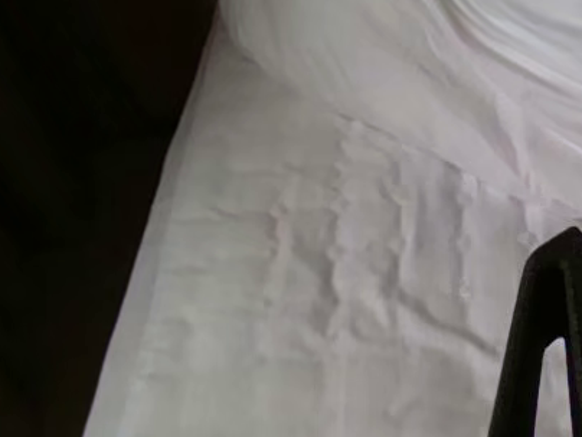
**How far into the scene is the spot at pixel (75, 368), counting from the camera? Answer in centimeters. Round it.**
It's roughly 179 cm from the lens.

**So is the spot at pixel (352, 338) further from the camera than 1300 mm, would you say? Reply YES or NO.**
NO

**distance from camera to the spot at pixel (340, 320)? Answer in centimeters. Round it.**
I'd estimate 89 cm.

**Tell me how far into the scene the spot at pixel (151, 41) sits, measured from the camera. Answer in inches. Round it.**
Close to 79 in.

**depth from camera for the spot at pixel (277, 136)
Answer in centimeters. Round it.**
That's 112 cm.

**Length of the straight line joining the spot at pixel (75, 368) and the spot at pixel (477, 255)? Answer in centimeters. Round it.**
~106 cm

